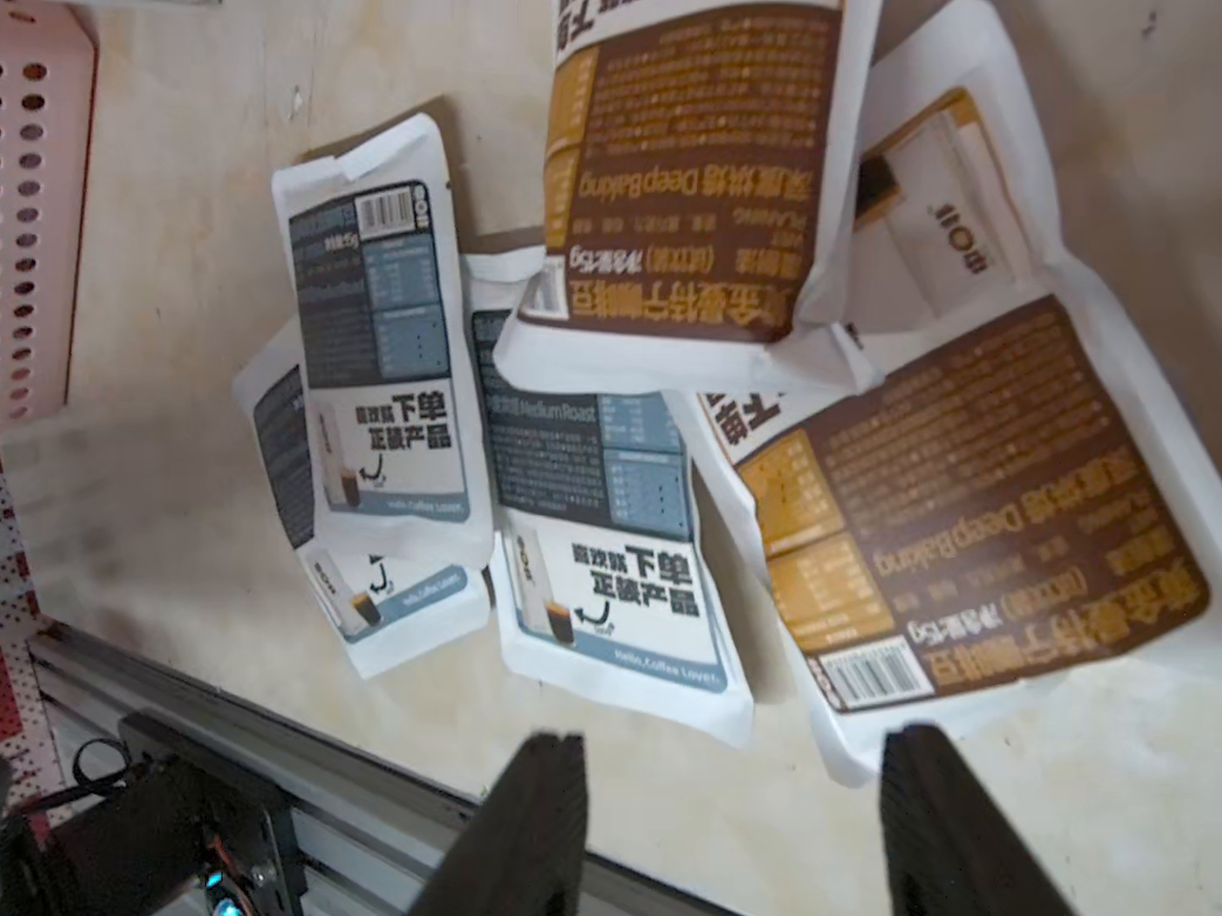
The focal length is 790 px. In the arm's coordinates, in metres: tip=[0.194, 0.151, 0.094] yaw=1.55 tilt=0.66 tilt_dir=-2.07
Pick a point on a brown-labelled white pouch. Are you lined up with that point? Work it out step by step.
Brown-labelled white pouch: pixel (990, 506)
Going straight down, the gripper lands at: (923, 584)
Offset right in the image ≈ 0.011 m
Offset up in the image ≈ 0.016 m
Image right, in the arm's axes = (cos(yaw), sin(yaw)) = (cos(1.55), sin(1.55)) = (0.021, 1.000)
Image up, in the arm's axes = (-sin(yaw), cos(yaw)) = (-1.000, 0.021)
Move = offset right × image right + offset up × image up = 0.011 × (0.021, 1.000) + 0.016 × (-1.000, 0.021) = (-0.016, 0.011) m
Goal = tip + move = (0.194, 0.151) + (-0.016, 0.011) = (0.178, 0.162) m
Distance to move = √((-0.016)² + 0.011²) = 0.019 m
Lined up (within 0.02 m)? 0.019 < 0.02, so yes
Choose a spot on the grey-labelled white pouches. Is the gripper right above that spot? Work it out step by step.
Grey-labelled white pouches: pixel (381, 309)
Going straight down, the gripper lands at: (923, 584)
Offset right in the image ≈ -0.175 m
Offset up in the image ≈ 0.034 m
Image right, in the arm's axes = (cos(yaw), sin(yaw)) = (cos(1.55), sin(1.55)) = (0.021, 1.000)
Image up, in the arm's axes = (-sin(yaw), cos(yaw)) = (-1.000, 0.021)
Move = offset right × image right + offset up × image up = -0.175 × (0.021, 1.000) + 0.034 × (-1.000, 0.021) = (-0.038, -0.174) m
Goal = tip + move = (0.194, 0.151) + (-0.038, -0.174) = (0.156, -0.023) m
Distance to move = √((-0.038)² + (-0.174)²) = 0.178 m
Lined up (within 0.02 m)? 0.178 ≥ 0.02, so no
